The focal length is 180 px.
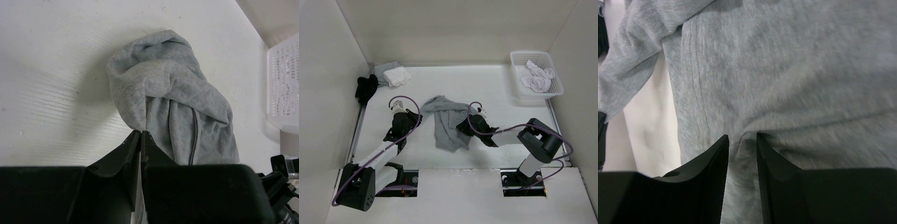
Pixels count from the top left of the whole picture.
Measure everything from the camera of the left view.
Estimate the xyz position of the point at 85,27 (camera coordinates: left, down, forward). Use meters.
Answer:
(0.071, -0.101, 0.211)

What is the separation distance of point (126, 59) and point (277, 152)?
0.70m

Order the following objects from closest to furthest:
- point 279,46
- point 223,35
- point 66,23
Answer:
1. point 66,23
2. point 223,35
3. point 279,46

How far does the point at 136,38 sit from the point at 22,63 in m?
0.15

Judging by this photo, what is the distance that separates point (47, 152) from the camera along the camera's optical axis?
0.18 m

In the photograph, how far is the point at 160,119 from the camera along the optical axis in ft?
0.88

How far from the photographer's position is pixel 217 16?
42.4 cm

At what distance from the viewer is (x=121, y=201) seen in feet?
0.20

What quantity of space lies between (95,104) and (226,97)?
32.6cm

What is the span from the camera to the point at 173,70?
24.9 centimetres

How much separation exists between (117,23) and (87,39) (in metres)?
0.05

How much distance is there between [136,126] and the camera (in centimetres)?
15.7

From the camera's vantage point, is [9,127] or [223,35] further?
[223,35]

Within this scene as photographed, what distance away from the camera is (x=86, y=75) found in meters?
0.21

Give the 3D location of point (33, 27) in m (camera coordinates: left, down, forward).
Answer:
(0.110, -0.086, 0.176)

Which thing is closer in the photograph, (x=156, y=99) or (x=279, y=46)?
(x=156, y=99)

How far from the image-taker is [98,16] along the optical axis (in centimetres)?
22.3
